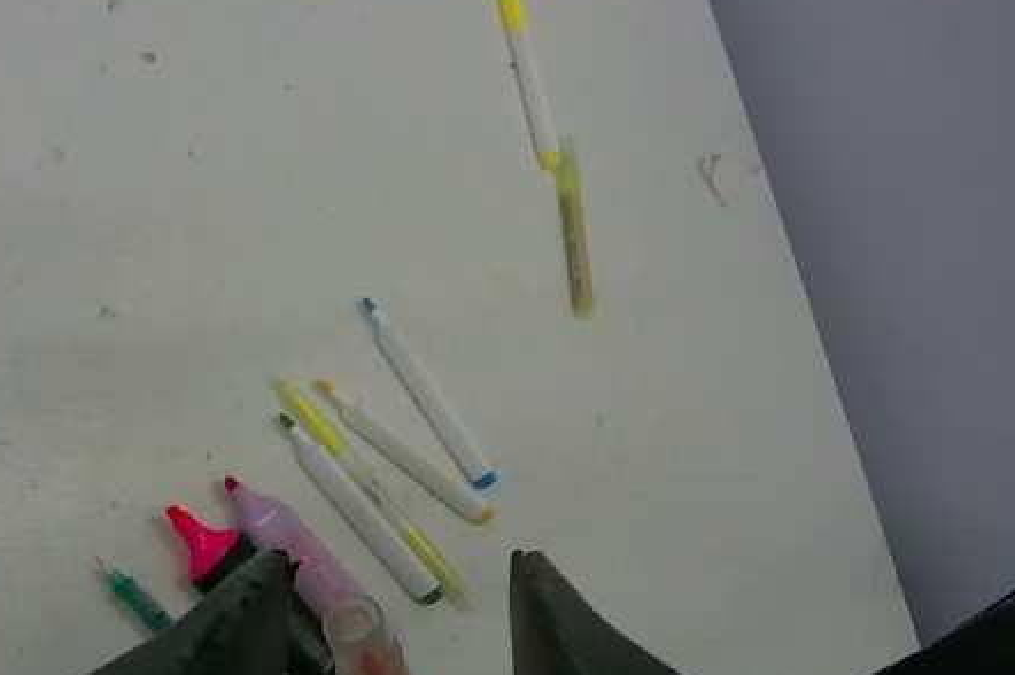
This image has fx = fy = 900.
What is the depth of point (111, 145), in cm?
37.4
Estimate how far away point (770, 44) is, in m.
0.787
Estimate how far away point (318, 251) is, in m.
0.429
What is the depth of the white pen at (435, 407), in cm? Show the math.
Actual size ≈ 11.2 cm
Edges: (362, 300), (489, 486)
Size in the image = sqrt((489 - 362)^2 + (486 - 300)^2) = 225 px
Depth = focal length * actual size / size in the image = 900 * 11.2 / 225 = 44.8 cm
